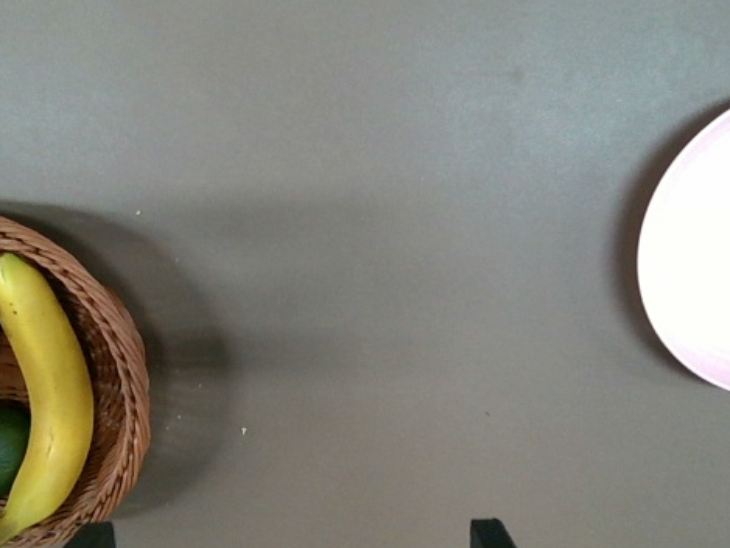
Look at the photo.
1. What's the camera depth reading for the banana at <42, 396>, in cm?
39.2 centimetres.
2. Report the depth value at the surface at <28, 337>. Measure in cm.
37.7 centimetres.
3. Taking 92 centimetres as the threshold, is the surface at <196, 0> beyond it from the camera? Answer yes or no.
No.
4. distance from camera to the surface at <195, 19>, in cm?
39.9 centimetres.
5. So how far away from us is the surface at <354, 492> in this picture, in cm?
45.3 centimetres.
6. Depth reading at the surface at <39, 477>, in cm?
39.0 centimetres.
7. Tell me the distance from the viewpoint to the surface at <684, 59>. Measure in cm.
38.5 centimetres.
